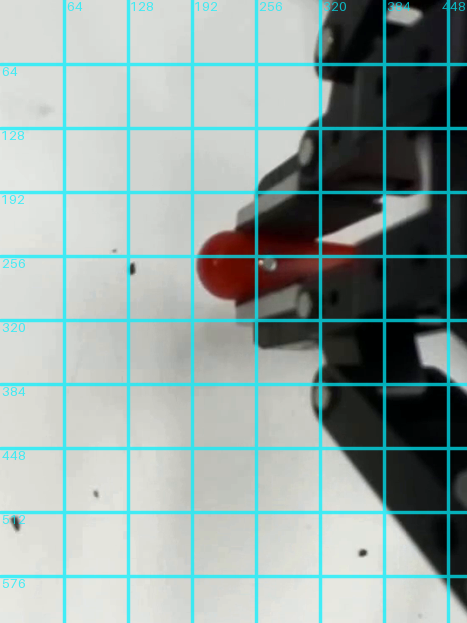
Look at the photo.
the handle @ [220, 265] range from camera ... 0.163 meters
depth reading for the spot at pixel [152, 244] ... 0.196 meters
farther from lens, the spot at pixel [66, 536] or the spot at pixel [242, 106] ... The spot at pixel [242, 106]
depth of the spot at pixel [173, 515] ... 0.177 meters
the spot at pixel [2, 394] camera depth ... 0.169 meters
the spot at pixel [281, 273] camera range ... 0.165 meters
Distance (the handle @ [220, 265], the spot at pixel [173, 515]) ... 0.075 meters
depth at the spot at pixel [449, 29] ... 0.091 meters
